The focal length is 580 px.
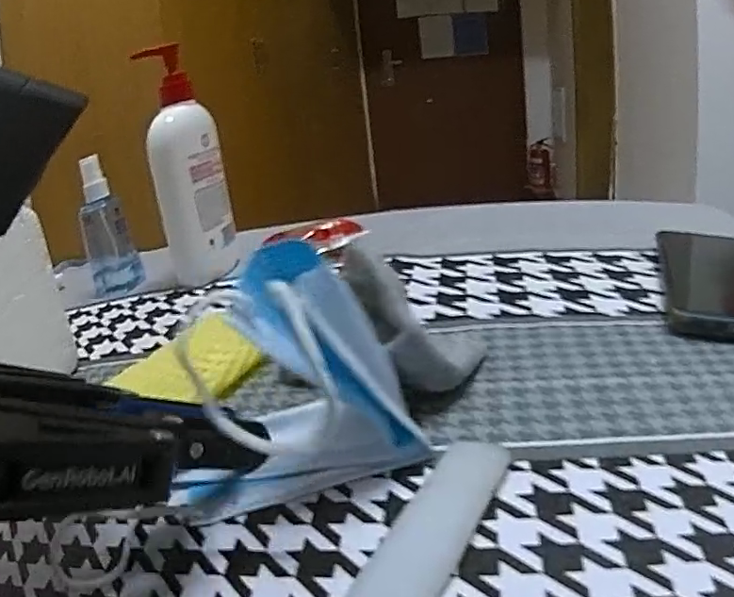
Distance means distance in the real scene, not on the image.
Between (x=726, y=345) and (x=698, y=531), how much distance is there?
0.139m

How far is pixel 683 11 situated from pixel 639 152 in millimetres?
586

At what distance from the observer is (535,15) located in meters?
3.372

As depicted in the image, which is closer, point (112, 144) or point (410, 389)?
point (410, 389)

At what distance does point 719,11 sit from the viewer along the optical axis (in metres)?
1.011

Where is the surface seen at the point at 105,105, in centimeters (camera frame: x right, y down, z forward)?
(-73.8, -57.6, 145.0)

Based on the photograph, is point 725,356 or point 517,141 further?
point 517,141

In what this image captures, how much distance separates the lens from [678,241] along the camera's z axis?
0.365 metres

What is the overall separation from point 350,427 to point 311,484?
0.026 meters

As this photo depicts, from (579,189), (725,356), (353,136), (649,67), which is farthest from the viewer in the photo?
(353,136)

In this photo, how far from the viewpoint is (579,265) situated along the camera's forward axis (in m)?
0.371

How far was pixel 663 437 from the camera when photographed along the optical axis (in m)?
0.188

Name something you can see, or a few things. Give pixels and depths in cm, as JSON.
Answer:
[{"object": "pump bottle", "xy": [188, 181], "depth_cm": 42.7}, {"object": "foam stick", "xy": [399, 587], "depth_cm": 13.5}, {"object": "phone", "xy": [728, 285], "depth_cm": 28.7}]

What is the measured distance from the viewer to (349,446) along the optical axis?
0.197 meters

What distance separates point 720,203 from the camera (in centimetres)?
117.0

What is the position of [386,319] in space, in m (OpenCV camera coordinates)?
(0.008, 0.008, 0.220)

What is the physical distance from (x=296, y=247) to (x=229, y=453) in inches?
2.79

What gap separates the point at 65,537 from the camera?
191mm
